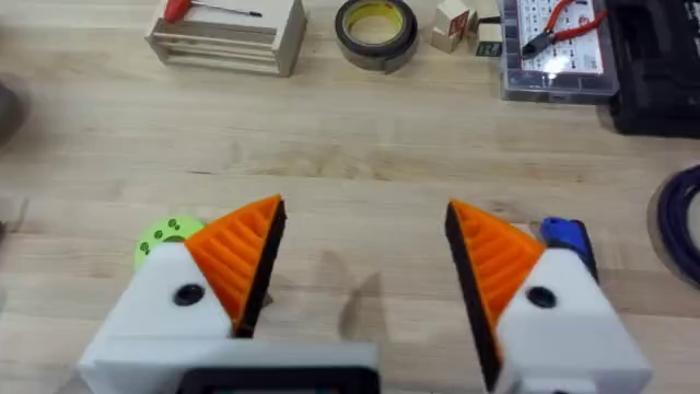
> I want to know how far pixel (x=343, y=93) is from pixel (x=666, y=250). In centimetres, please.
41cm
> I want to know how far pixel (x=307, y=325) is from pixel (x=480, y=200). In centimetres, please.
24cm
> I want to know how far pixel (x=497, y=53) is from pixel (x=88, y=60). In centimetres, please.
58cm
